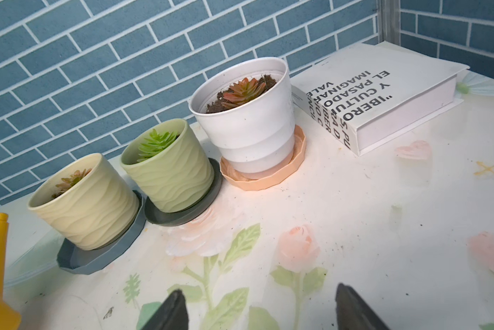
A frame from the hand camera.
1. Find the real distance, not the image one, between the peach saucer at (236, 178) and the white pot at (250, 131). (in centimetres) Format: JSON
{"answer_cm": 10.5}
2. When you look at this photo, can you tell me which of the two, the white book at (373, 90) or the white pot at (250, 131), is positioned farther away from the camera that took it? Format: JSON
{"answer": "white book"}
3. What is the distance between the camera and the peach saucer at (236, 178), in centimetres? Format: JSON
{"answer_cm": 36.3}
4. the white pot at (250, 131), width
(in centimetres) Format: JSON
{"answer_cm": 11.2}
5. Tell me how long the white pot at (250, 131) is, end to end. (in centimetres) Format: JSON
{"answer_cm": 15.9}
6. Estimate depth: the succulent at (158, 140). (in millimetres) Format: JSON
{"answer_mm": 339}
